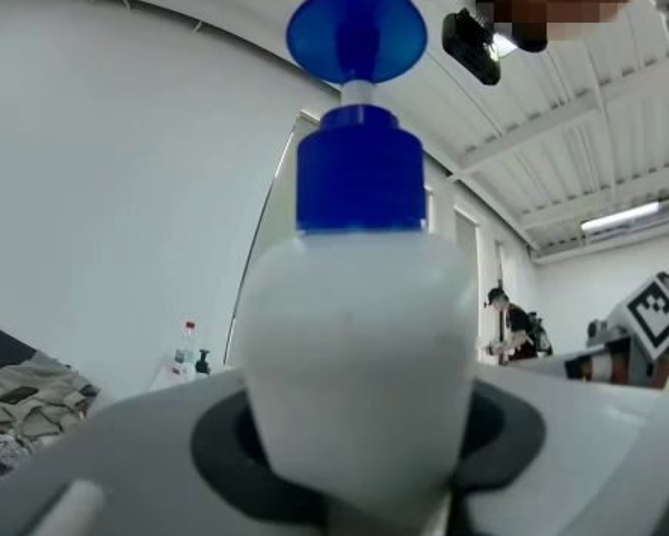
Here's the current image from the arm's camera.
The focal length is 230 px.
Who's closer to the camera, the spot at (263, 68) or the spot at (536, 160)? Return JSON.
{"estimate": "spot at (263, 68)"}
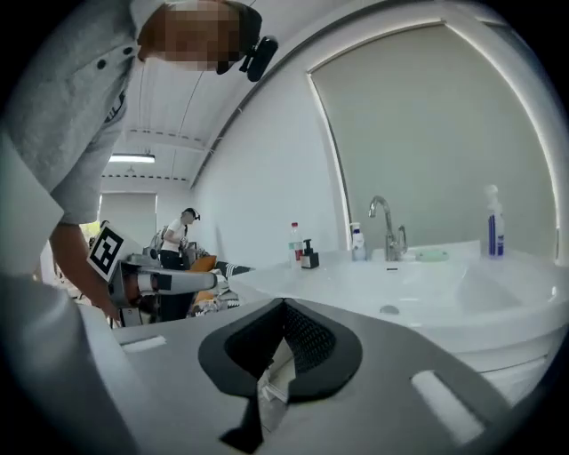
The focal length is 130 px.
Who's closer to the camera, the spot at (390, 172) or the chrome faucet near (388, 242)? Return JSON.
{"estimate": "chrome faucet near (388, 242)"}
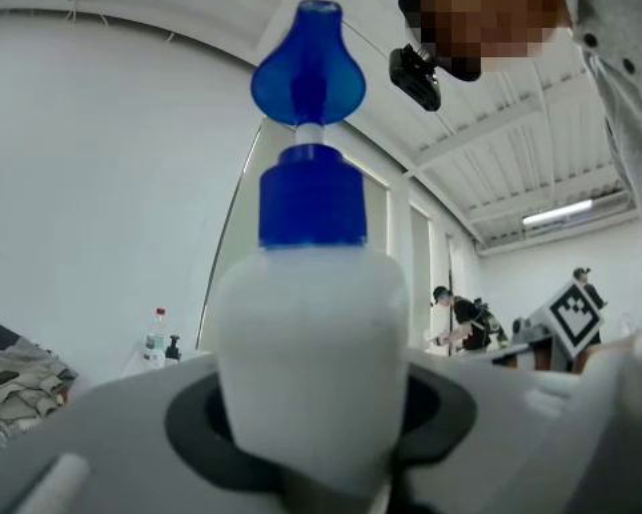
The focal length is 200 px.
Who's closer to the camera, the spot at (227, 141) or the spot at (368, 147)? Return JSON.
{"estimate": "spot at (227, 141)"}
